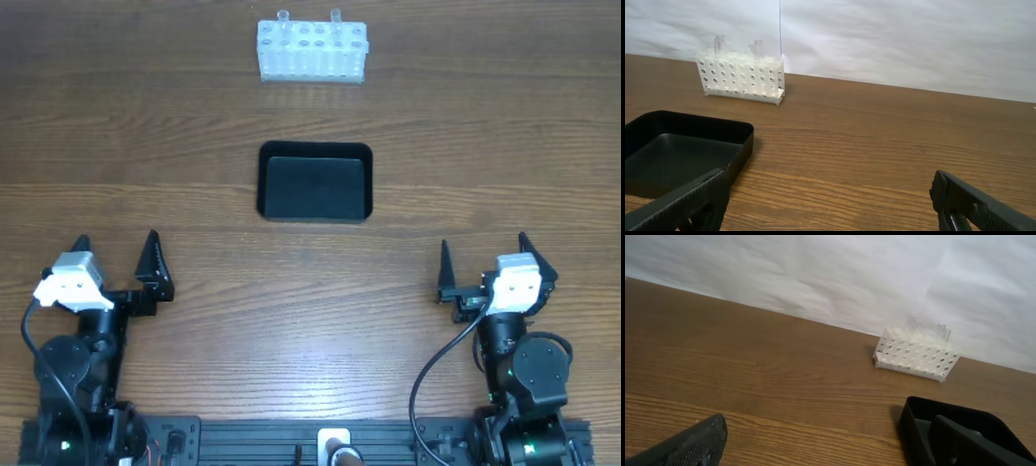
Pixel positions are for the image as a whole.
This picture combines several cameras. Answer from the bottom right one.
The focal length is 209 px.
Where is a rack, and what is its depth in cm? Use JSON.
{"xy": [917, 354], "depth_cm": 49.0}
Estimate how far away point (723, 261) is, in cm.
55.4
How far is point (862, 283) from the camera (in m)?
0.582
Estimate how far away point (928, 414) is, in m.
0.371
